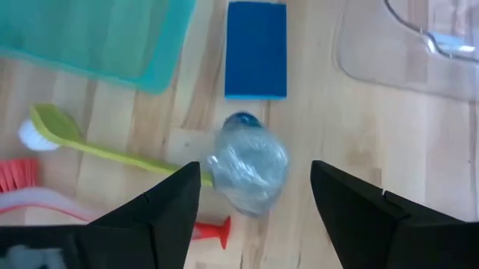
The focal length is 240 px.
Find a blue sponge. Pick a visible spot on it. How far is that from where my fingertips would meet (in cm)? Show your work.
Where the fingertips would meet: pixel (261, 173), depth: about 10.9 cm
Blue sponge: pixel (255, 75), depth: about 24.9 cm
Forward = object depth - fingertip depth = 24.9 - 10.9 = 14.0 cm
Right of the fingertips: about 0.7 cm
Down from the fingertips: about -7.6 cm
Distance = sqrt(forward^2 + right^2 + down^2) = sqrt(14.0^2 + 0.7^2 + (-7.6)^2) = 15.9 cm
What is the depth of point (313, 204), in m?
0.242
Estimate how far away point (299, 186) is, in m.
0.244
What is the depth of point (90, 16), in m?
0.272
